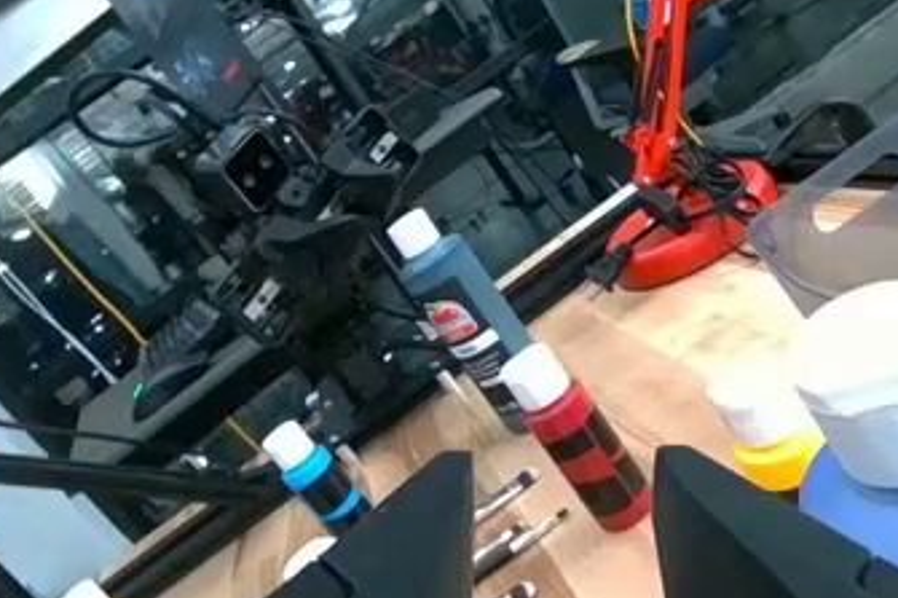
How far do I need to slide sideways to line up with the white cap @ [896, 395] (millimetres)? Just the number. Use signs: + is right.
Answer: 56
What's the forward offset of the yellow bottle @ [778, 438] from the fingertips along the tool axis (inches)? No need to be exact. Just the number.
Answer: 6
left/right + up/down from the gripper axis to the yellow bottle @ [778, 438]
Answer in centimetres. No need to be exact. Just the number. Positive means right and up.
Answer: (8, -8)
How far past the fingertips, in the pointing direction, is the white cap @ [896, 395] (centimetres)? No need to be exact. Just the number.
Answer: 4
